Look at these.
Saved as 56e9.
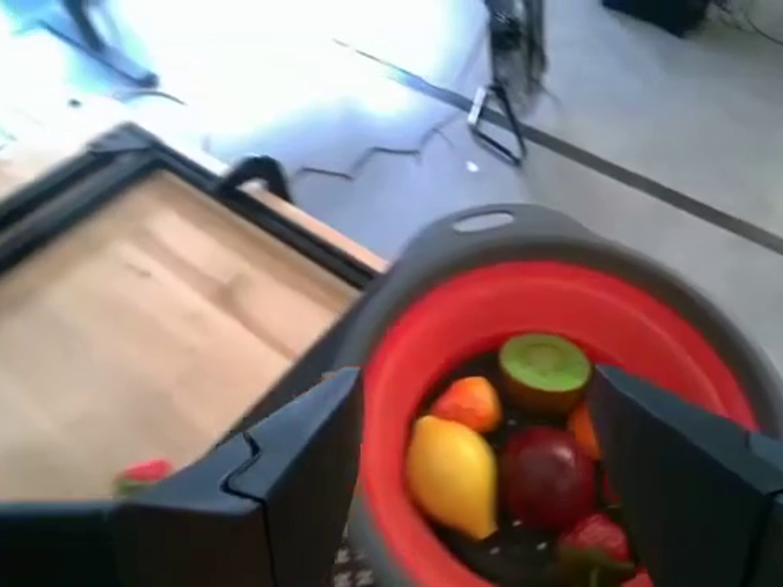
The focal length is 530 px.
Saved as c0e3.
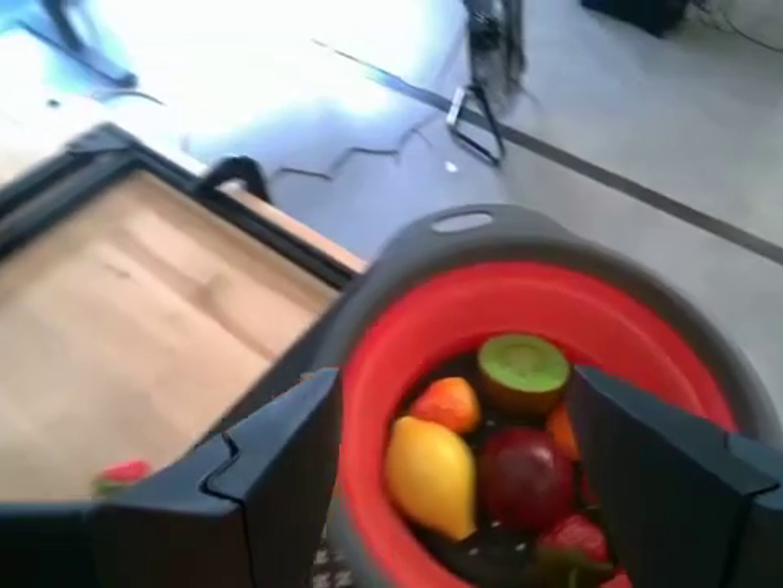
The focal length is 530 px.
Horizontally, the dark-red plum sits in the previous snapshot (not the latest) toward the right.
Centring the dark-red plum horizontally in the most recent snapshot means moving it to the left.
